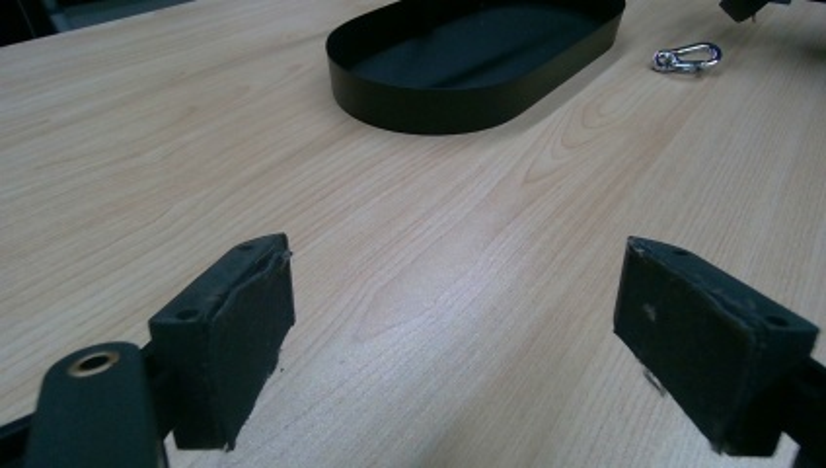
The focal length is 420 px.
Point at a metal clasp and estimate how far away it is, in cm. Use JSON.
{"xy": [669, 63], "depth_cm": 32.8}
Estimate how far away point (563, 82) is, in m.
0.32
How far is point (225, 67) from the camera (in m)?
0.34
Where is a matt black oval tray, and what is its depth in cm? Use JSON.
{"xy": [443, 63], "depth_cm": 34.2}
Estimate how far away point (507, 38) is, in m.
0.38
